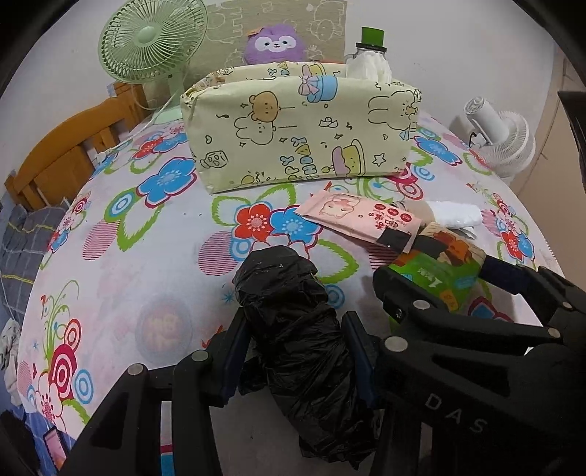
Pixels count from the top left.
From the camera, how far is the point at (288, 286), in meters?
0.105m
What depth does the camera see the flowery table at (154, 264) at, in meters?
0.153m
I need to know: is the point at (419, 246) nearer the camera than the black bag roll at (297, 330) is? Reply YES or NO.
NO
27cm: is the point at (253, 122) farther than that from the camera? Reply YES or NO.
NO
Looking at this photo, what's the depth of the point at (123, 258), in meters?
0.156m
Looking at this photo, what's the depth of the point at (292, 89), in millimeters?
122mm
